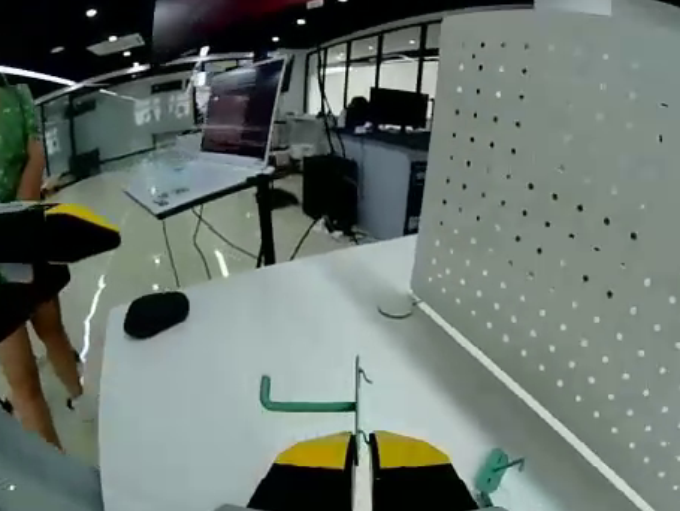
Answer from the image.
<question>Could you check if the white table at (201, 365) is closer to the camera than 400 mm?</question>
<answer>Yep.</answer>
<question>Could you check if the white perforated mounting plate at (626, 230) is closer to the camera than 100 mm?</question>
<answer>Nope.</answer>
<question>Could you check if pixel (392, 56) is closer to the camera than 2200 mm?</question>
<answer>Nope.</answer>
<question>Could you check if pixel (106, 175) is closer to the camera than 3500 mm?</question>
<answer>Nope.</answer>
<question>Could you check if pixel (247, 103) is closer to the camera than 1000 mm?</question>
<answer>Yep.</answer>
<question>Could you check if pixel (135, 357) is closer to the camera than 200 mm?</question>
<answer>Nope.</answer>
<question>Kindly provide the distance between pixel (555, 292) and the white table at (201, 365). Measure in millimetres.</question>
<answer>368 mm</answer>
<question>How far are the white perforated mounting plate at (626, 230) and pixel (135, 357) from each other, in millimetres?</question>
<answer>Somewhere around 506 mm.</answer>
